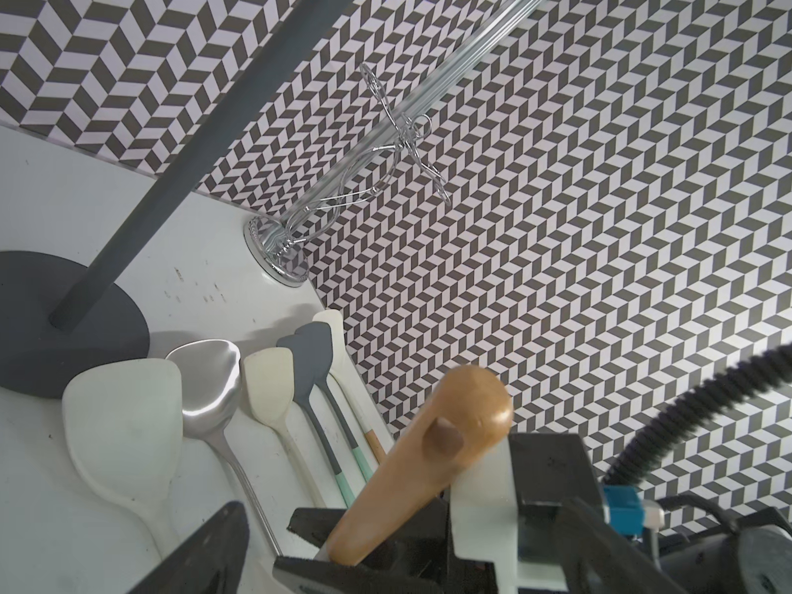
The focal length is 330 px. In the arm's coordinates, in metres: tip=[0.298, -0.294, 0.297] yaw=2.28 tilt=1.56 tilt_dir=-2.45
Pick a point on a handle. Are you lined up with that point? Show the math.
Handle: pixel (427, 452)
Spot straight below the gripper: below the picture
Offset right in the picture ≈ 0.004 m
Offset up in the picture ≈ 0.014 m
Picture right, in the arm's axes = (cos(yaw), sin(yaw)) = (cos(2.28), sin(2.28)) = (-0.651, 0.759)
Picture up, in the arm's axes = (-sin(yaw), cos(yaw)) = (-0.759, -0.651)
Move = offset right · picture right + offset up · picture up = 0.004 · (-0.651, 0.759) + 0.014 · (-0.759, -0.651) = (-0.013, -0.006) m
Goal = tip + move = (0.298, -0.294) + (-0.013, -0.006) = (0.285, -0.300) m
Distance to move = √((-0.013)² + (-0.006)²) = 0.014 m
Lined up (within 0.02 m)? 0.014 < 0.02, so yes
